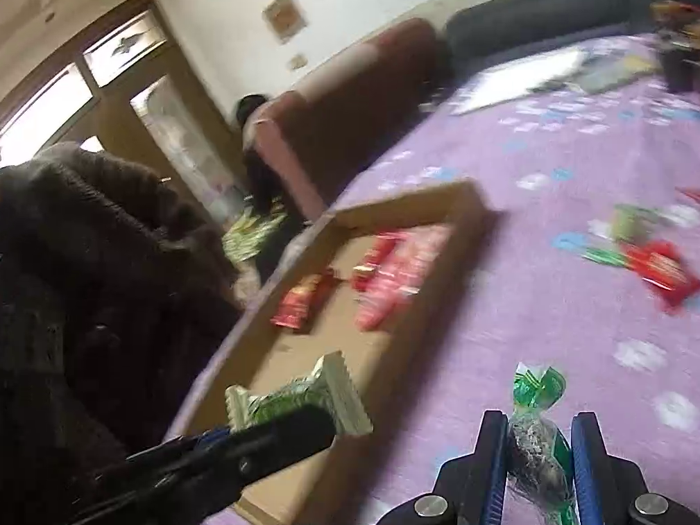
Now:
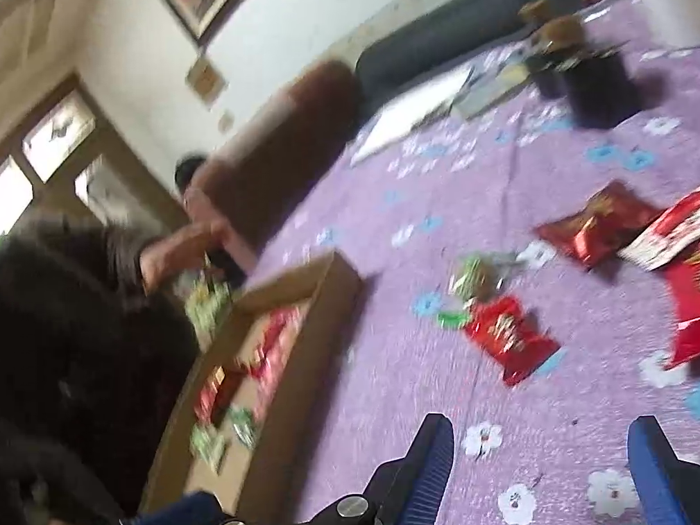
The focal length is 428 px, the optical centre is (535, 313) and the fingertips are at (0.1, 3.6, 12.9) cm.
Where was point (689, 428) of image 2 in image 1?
out of view
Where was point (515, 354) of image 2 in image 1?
[678, 289]
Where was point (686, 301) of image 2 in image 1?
out of view
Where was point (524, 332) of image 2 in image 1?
[684, 273]
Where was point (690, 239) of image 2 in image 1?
out of view
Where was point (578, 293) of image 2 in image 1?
out of view
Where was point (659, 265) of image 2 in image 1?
out of view
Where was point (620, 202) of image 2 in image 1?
out of view
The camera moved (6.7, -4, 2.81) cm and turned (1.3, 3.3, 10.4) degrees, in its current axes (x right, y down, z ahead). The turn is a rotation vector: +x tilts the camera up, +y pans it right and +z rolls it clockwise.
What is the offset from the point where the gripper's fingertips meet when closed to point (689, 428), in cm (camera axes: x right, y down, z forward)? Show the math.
Match in image 1: out of view, so can't triangulate
Estimated depth ≈ 14.9 cm
Right of the camera ≈ 5.8 cm
Down from the camera ≈ 4.3 cm
From the fingertips = (right, down, depth) − fingertips = (5.8, 4.3, 14.9) − (0.1, 3.6, 12.9) = (5.7, 0.7, 2.0) cm
Is that point where the fingertips would close? no
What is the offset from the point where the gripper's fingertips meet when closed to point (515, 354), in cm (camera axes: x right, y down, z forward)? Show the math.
Match in image 1: (678, 289)
Lens distortion: small
Corrected for the turn = (678, 289) rotated by (-1.3, -3.3, -10.4) degrees = (645, 276)
Disparity in x = 645 − 515 = 130 px
Pixels from centre = 645 − 535 = 110 px
Depth = (focal length × move right − pixels from centre × move ahead) / disparity = (428 × 6.7 − 110 × 2.81) / 130 = (2867.6 − 309.1) / 130 = 2558.5 / 130 = 19.7 cm
Right of the camera = (x − centre x) × depth / focal length = (515 − 535) × 19.7 / 428 = -0.9 cm
Down from the camera = (y − centre y) × depth / focal length = (354 − 313) × 19.7 / 428 = 1.9 cm
From the fingertips = (right, down, depth) − fingertips = (-0.9, 1.9, 19.7) − (0.1, 3.6, 12.9) = (-1.0, -1.7, 6.8) cm
Is that point where the fingertips would close? no
